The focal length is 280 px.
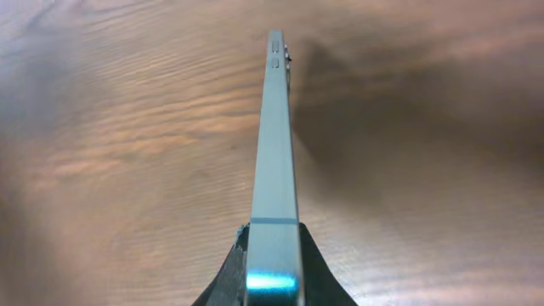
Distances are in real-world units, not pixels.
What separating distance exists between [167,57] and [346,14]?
0.203 metres

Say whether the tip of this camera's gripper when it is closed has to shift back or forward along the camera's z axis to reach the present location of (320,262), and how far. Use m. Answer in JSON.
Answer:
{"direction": "back", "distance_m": 0.021}

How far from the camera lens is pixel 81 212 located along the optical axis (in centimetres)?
29.5

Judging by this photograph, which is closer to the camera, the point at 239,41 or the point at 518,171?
the point at 518,171

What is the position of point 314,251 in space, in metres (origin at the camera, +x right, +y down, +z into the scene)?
(0.013, 0.029, 0.080)

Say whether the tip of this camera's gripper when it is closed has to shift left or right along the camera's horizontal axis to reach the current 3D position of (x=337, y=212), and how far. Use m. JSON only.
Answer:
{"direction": "right", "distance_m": 0.056}

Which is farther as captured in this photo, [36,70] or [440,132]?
[36,70]

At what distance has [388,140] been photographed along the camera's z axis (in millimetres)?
228

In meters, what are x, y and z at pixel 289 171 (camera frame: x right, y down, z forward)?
(0.006, 0.006, 0.088)

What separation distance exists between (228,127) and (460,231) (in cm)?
21.0

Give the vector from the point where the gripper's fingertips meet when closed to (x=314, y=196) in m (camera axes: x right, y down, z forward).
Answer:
(0.038, 0.003, 0.138)

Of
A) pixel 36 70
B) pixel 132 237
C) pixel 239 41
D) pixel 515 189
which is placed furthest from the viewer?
pixel 36 70

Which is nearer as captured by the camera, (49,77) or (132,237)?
(132,237)

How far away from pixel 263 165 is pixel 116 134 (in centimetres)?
28.0

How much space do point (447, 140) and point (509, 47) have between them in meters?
0.094

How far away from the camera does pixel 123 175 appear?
0.293 m

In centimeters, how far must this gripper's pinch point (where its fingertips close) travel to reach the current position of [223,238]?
16.1

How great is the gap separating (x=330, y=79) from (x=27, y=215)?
1.211ft

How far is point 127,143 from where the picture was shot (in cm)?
30.3

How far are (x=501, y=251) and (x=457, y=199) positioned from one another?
0.042 metres

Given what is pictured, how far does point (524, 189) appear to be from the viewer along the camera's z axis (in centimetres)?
19.4

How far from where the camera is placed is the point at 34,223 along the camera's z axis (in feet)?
1.015

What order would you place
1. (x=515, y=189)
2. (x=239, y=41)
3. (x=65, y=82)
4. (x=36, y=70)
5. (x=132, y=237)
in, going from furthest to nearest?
(x=36, y=70)
(x=65, y=82)
(x=239, y=41)
(x=132, y=237)
(x=515, y=189)

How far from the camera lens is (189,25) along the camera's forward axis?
1.064ft

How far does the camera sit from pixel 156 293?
0.813 ft

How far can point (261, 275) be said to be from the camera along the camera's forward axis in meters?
0.065

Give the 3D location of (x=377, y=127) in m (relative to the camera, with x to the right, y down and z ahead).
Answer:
(0.092, -0.021, 0.233)
